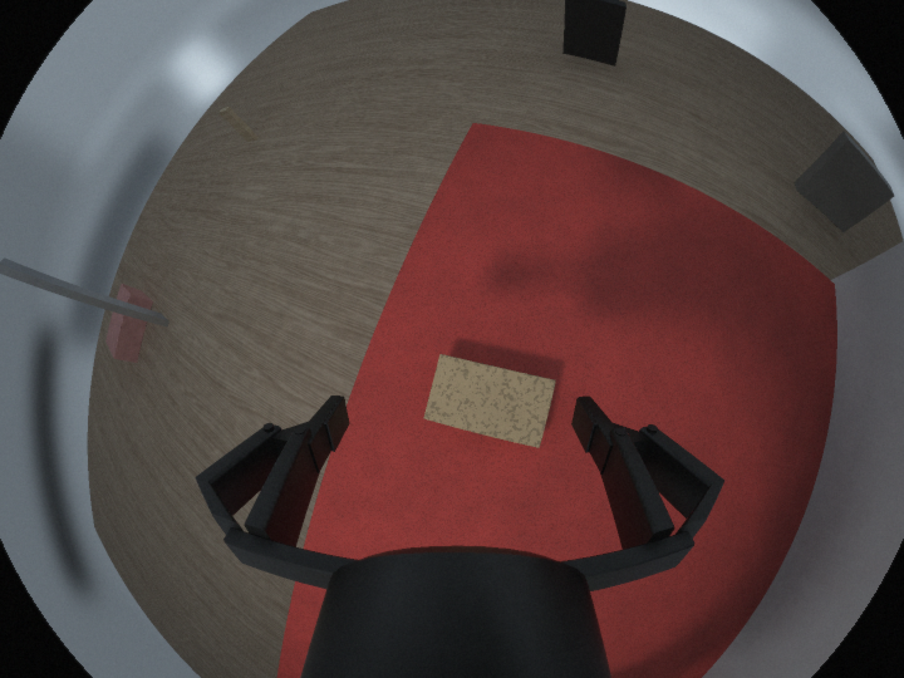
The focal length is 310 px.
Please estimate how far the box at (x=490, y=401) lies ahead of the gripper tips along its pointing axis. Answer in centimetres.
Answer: Along the tool axis, the box at (x=490, y=401) sits beyond the tool tip by 13.0 cm.
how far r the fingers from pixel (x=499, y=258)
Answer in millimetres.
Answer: The gap between the jaw tips and pixel (x=499, y=258) is about 253 mm.
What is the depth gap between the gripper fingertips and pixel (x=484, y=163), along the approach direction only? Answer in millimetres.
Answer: To be level with pixel (x=484, y=163), the gripper must still advance 322 mm.
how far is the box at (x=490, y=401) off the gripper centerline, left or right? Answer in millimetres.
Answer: The left-right offset of the box at (x=490, y=401) with respect to the end effector is 28 mm right.
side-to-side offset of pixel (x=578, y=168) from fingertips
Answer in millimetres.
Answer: Lining my fingers up with pixel (x=578, y=168) takes a sideways move of 160 mm right.
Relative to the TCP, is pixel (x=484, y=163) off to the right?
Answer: Yes
